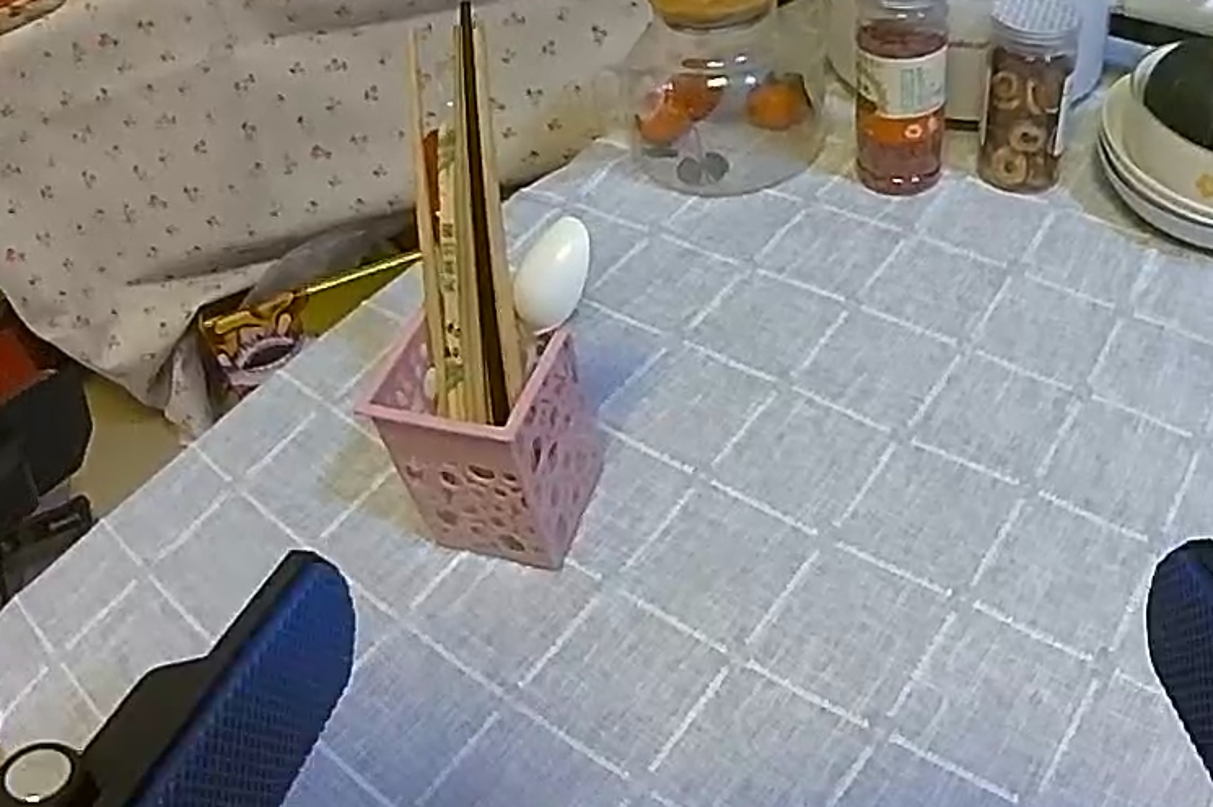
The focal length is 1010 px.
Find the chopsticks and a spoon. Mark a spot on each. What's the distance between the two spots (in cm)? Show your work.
Chopsticks: at (463, 220), depth ≈ 42.2 cm
Spoon: at (552, 269), depth ≈ 41.7 cm
Offset in the image plane ≈ 4.7 cm
Depth offset = 42.2 - 41.7 = 0.5 cm
Total distance = √(offset in the image plane² + depth offset²) = √(4.7² + 0.5²) = 4.7 cm
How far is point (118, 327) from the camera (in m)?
0.769
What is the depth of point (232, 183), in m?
0.771
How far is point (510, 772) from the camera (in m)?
0.373
